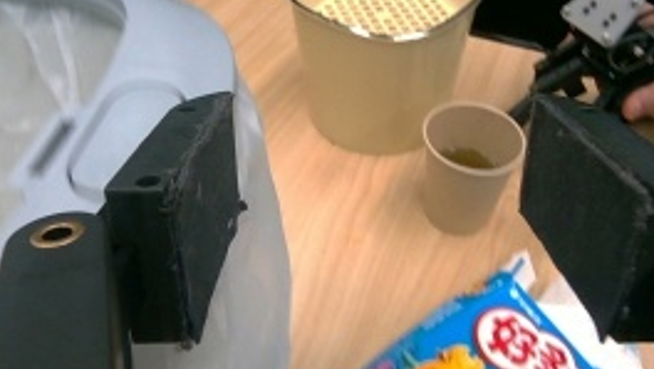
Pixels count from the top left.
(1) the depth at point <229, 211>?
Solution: 10.7 cm
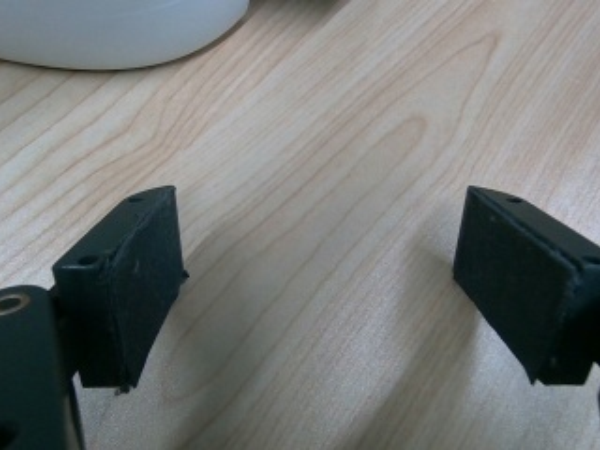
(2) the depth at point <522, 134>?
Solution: 12.6 cm
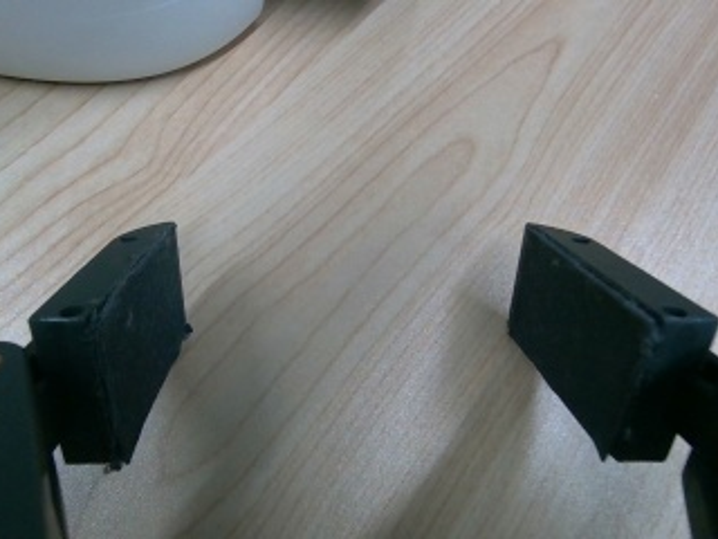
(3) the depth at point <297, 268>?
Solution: 10.9 cm
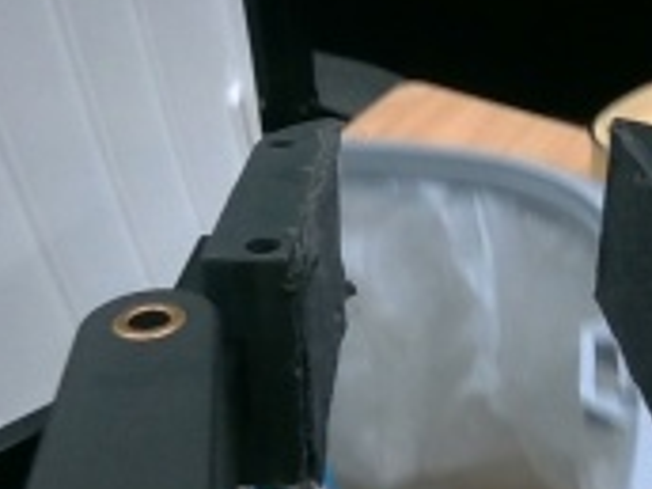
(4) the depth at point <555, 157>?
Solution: 72.5 cm
